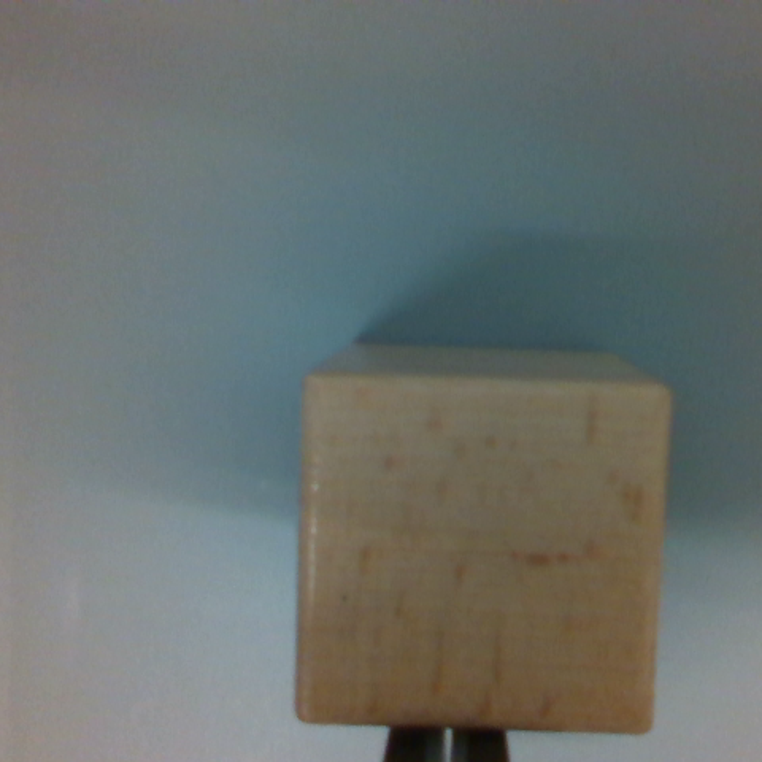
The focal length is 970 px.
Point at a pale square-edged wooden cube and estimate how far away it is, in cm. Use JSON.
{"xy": [484, 484], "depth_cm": 11.8}
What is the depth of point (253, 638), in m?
0.164
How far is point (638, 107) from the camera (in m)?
0.153
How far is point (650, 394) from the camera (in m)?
0.117
